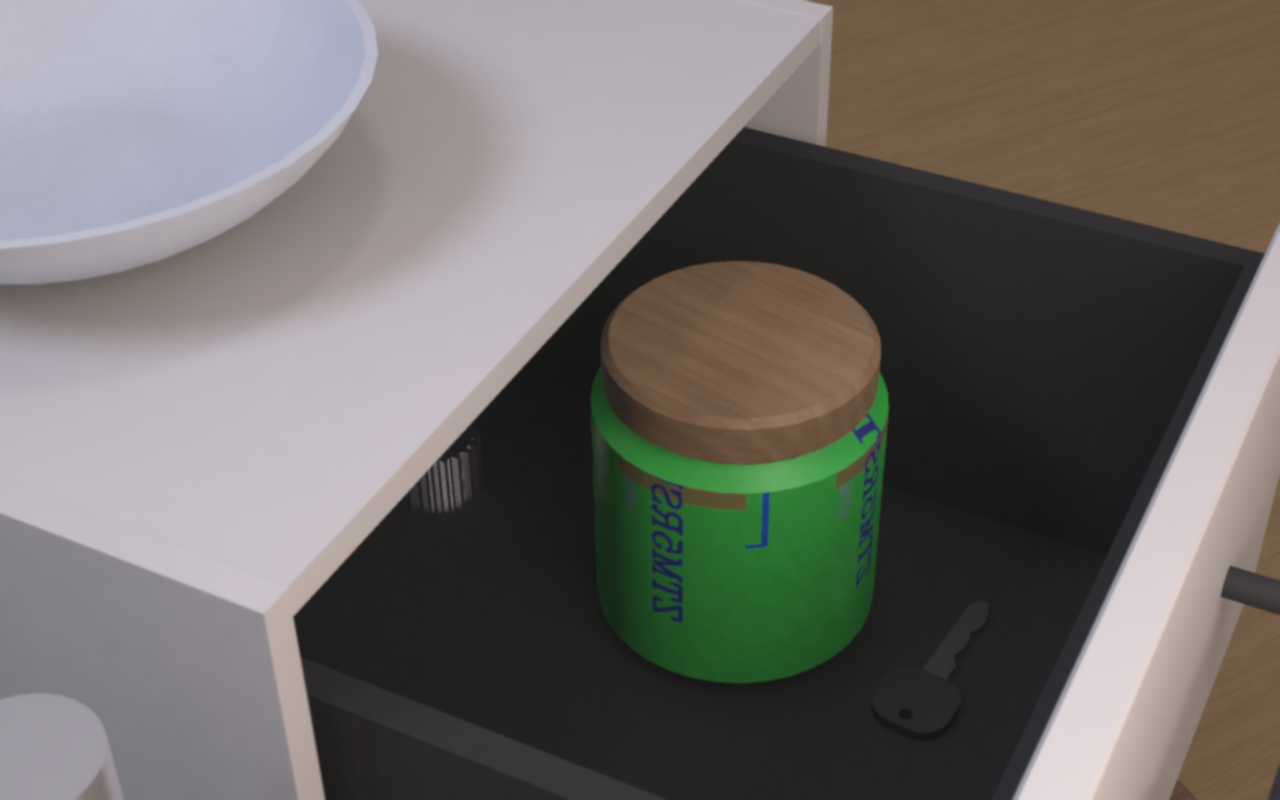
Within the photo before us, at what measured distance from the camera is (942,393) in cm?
56.7

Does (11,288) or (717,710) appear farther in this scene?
(717,710)

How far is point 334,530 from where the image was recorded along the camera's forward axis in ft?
1.210

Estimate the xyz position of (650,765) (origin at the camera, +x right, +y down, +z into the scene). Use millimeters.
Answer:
(3, 97, 511)

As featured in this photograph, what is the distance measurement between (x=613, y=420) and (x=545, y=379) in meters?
0.143

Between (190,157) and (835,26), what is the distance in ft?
6.920

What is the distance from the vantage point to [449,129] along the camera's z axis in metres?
0.487

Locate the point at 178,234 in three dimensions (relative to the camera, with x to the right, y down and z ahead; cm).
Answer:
(-9.7, -3.5, 40.5)

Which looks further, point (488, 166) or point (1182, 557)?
point (488, 166)

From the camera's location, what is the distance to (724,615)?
511 millimetres

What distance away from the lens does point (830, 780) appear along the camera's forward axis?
50.6cm

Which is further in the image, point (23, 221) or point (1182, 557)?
point (23, 221)

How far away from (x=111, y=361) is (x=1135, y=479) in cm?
29.2

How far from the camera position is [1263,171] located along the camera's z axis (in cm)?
221.1

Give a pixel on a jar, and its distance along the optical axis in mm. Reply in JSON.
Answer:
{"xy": [738, 470], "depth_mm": 485}

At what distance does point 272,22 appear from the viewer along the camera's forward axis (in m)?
0.490

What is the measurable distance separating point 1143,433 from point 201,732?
0.283m

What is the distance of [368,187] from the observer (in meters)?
0.466
